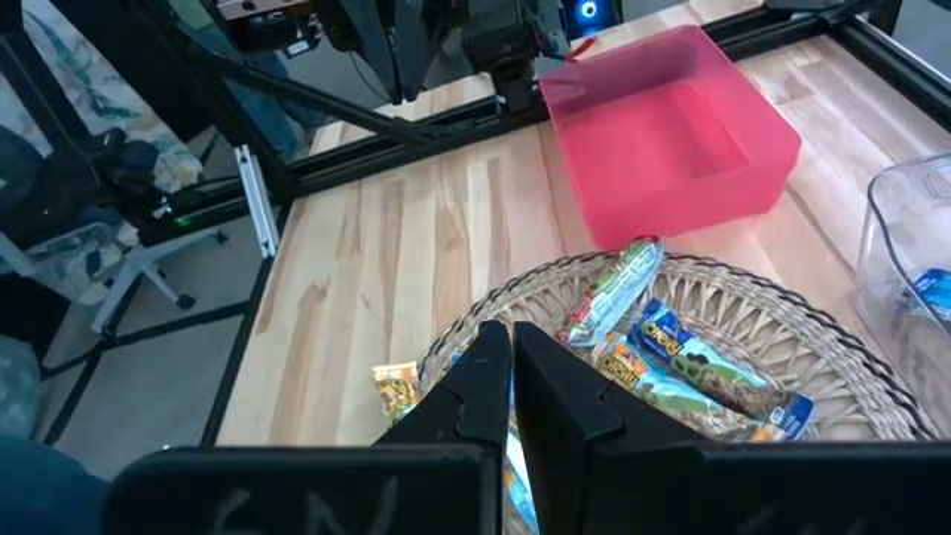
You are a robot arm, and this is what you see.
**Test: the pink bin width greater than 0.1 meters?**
yes

